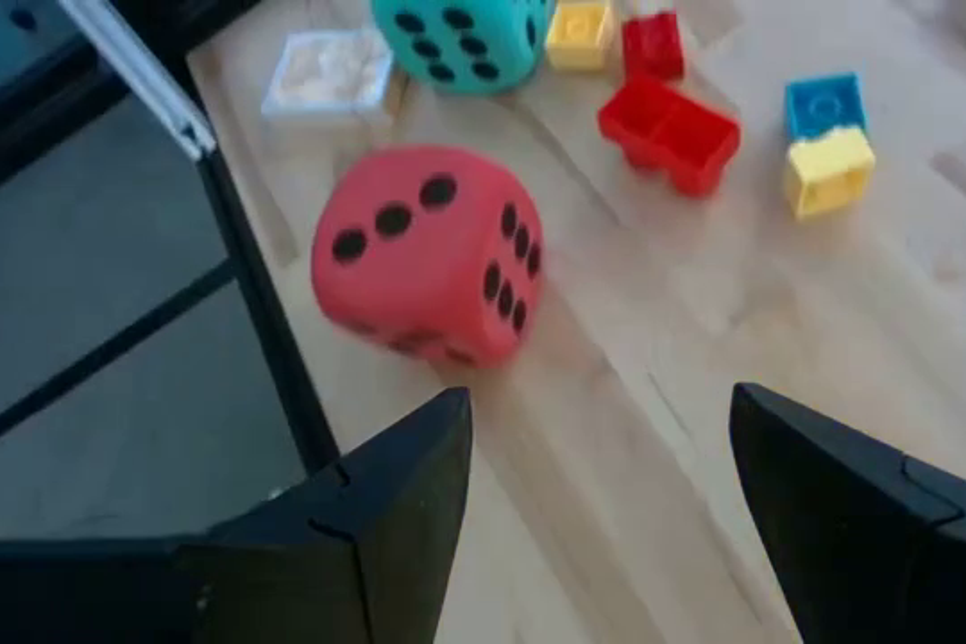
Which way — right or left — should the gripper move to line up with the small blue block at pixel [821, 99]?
Right
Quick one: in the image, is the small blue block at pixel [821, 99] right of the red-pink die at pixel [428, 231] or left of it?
Right
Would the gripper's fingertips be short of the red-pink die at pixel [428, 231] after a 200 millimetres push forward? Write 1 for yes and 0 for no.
0
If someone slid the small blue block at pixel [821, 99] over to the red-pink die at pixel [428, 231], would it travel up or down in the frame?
Down
